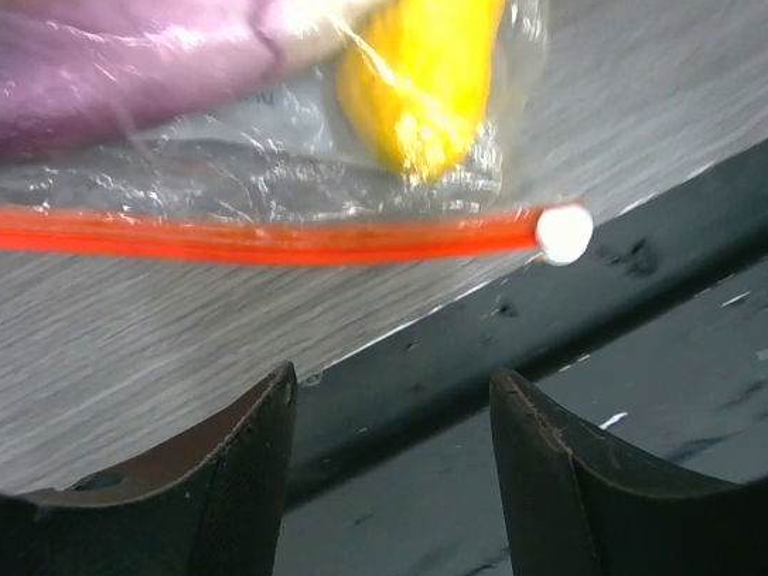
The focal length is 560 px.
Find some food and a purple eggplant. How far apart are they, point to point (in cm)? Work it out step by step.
Food: pixel (415, 75), depth ≈ 15.5 cm
Purple eggplant: pixel (78, 65), depth ≈ 14.2 cm
Difference in the image plane ≈ 8.7 cm
Depth difference = 15.5 - 14.2 = 1.3 cm
Distance = √(difference in the image plane² + depth difference²) = √(8.7² + 1.3²) = 8.8 cm
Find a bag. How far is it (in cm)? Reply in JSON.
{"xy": [96, 153], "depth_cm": 17.8}
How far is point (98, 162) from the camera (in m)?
0.181
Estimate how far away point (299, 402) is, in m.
0.208
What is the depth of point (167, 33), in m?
0.142
